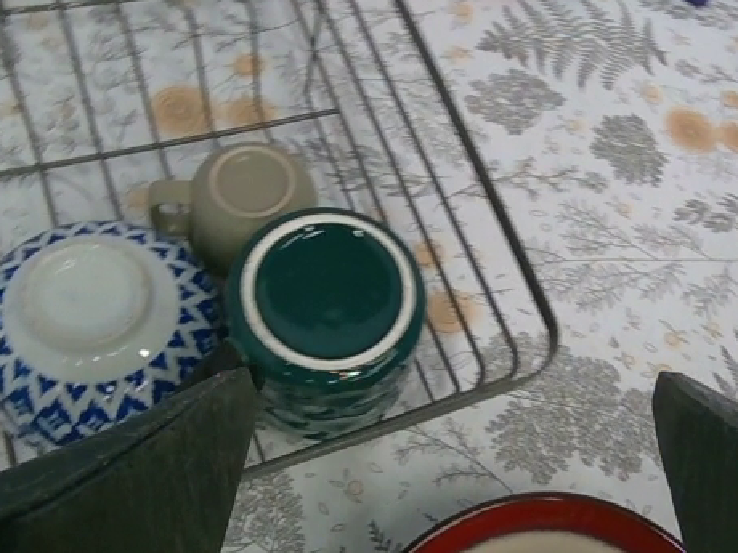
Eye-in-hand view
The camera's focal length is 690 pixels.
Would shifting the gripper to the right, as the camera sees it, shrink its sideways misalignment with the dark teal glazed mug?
no
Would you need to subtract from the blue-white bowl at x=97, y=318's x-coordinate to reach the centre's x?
no
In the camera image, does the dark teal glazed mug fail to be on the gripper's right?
yes
